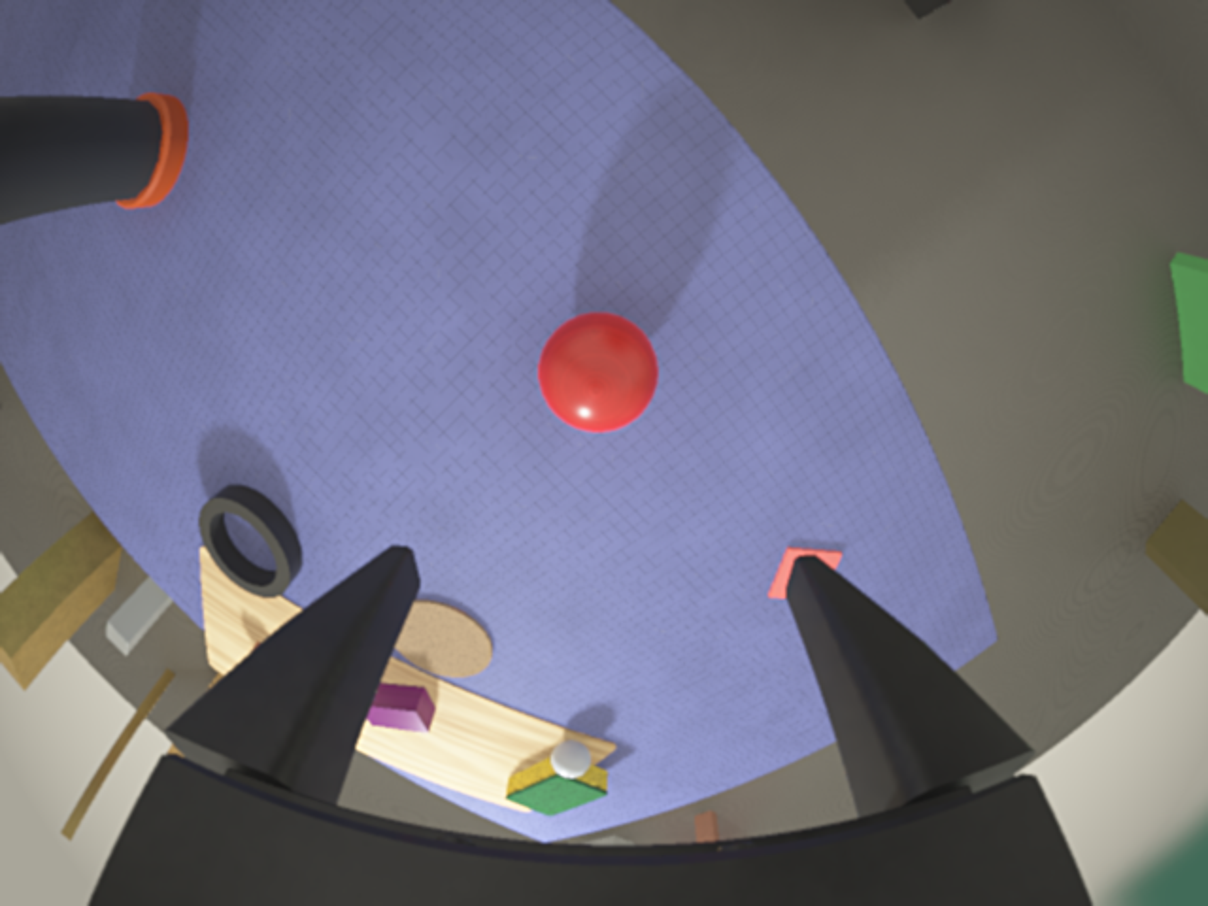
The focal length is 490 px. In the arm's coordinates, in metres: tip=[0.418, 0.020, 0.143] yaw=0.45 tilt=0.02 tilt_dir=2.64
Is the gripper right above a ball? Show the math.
Ball: pixel (599, 372)
Going straight down, the gripper lands at: (610, 405)
Offset right in the picture ≈ -0.006 m
Offset up in the picture ≈ 0.016 m
Picture right, in the arm's axes = (cos(yaw), sin(yaw)) = (cos(0.45), sin(0.45)) = (0.900, 0.435)
Picture up, in the arm's axes = (-sin(yaw), cos(yaw)) = (-0.435, 0.900)
Move = offset right * picture right + offset up * picture up = -0.006 * (0.900, 0.435) + 0.016 * (-0.435, 0.900) = (-0.012, 0.012) m
Goal = tip + move = (0.418, 0.020) + (-0.012, 0.012) = (0.406, 0.032) m
Distance to move = sqrt((-0.012)^2 + 0.012^2) = 0.017 m
Lined up (within 0.02 m)? 0.017 < 0.02, so yes
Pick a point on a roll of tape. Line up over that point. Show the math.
Roll of tape: pixel (267, 525)
Going straight down, the gripper lands at: (610, 405)
Offset right in the picture ≈ -0.262 m
Offset up in the picture ≈ -0.113 m
Picture right, in the arm's axes = (cos(yaw), sin(yaw)) = (cos(0.45), sin(0.45)) = (0.900, 0.435)
Picture up, in the arm's axes = (-sin(yaw), cos(yaw)) = (-0.435, 0.900)
Move = offset right * picture right + offset up * picture up = -0.262 * (0.900, 0.435) + (-0.113) * (-0.435, 0.900) = (-0.187, -0.216) m
Goal = tip + move = (0.418, 0.020) + (-0.187, -0.216) = (0.231, -0.196) m
Distance to move = sqrt((-0.187)^2 + (-0.216)^2) = 0.286 m
Already lined up (within 0.02 m)? 0.286 >= 0.02, so no
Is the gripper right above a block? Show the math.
Block: pixel (402, 708)
Going straight down, the gripper lands at: (610, 405)
Offset right in the picture ≈ -0.185 m
Offset up in the picture ≈ -0.308 m
Picture right, in the arm's axes = (cos(yaw), sin(yaw)) = (cos(0.45), sin(0.45)) = (0.900, 0.435)
Picture up, in the arm's axes = (-sin(yaw), cos(yaw)) = (-0.435, 0.900)
Move = offset right * picture right + offset up * picture up = -0.185 * (0.900, 0.435) + (-0.308) * (-0.435, 0.900) = (-0.033, -0.358) m
Goal = tip + move = (0.418, 0.020) + (-0.033, -0.358) = (0.385, -0.338) m
Distance to move = sqrt((-0.033)^2 + (-0.358)^2) = 0.360 m
Lined up (within 0.02 m)? 0.360 >= 0.02, so no
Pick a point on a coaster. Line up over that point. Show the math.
Coaster: pixel (444, 640)
Going straight down, the gripper lands at: (610, 405)
Offset right in the picture ≈ -0.135 m
Offset up in the picture ≈ -0.231 m
Picture right, in the arm's axes = (cos(yaw), sin(yaw)) = (cos(0.45), sin(0.45)) = (0.900, 0.435)
Picture up, in the arm's axes = (-sin(yaw), cos(yaw)) = (-0.435, 0.900)
Move = offset right * picture right + offset up * picture up = -0.135 * (0.900, 0.435) + (-0.231) * (-0.435, 0.900) = (-0.021, -0.267) m
Goal = tip + move = (0.418, 0.020) + (-0.021, -0.267) = (0.397, -0.247) m
Distance to move = sqrt((-0.021)^2 + (-0.267)^2) = 0.268 m
Already lined up (within 0.02 m)? 0.268 >= 0.02, so no
